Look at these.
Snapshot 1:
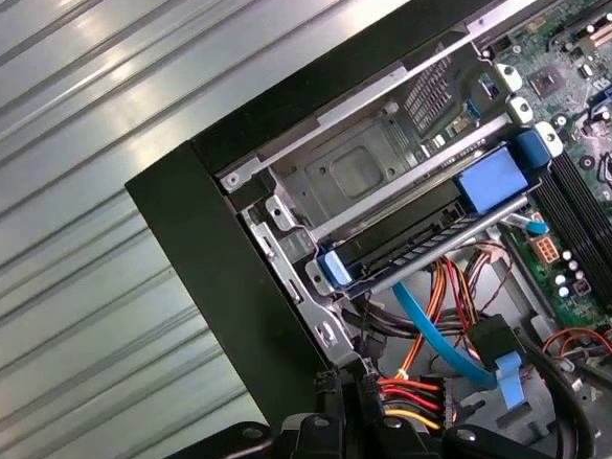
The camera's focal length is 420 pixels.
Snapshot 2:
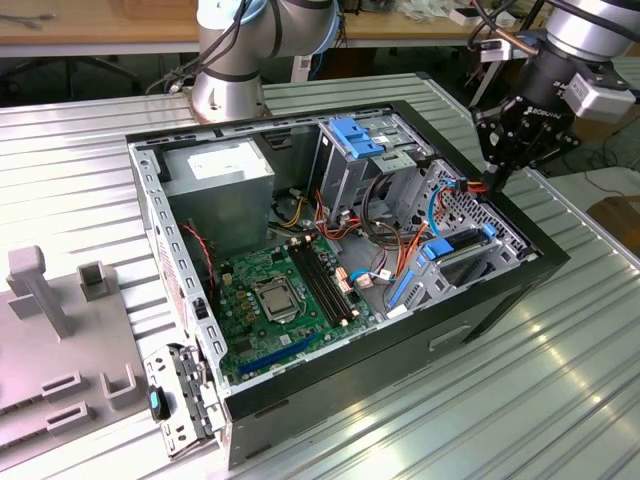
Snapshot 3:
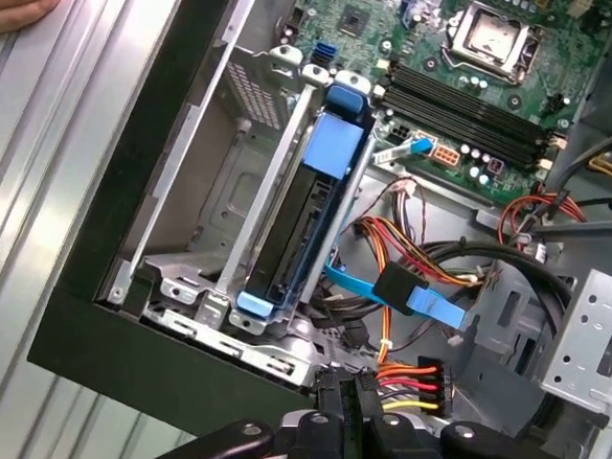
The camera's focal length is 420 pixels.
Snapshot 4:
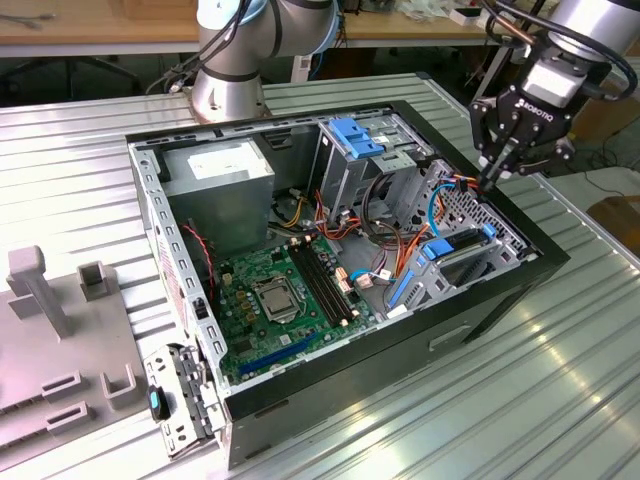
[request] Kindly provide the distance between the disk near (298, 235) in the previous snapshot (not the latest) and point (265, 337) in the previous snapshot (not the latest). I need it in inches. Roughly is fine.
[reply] 2 inches
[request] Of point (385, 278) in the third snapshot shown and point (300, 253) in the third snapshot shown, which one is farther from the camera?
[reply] Point (300, 253) in the third snapshot shown
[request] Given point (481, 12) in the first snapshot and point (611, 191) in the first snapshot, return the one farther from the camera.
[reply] Point (611, 191) in the first snapshot
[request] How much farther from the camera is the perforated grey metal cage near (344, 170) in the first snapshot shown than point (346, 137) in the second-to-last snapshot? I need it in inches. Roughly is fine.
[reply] 6 inches
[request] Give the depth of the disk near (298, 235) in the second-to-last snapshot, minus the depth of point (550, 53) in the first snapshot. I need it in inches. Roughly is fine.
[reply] -5 inches
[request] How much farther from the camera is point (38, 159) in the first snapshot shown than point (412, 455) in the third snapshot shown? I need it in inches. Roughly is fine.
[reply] 11 inches
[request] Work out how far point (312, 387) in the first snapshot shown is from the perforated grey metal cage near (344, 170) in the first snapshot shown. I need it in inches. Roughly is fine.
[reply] 8 inches
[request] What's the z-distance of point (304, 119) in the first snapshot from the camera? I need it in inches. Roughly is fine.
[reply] 7 inches
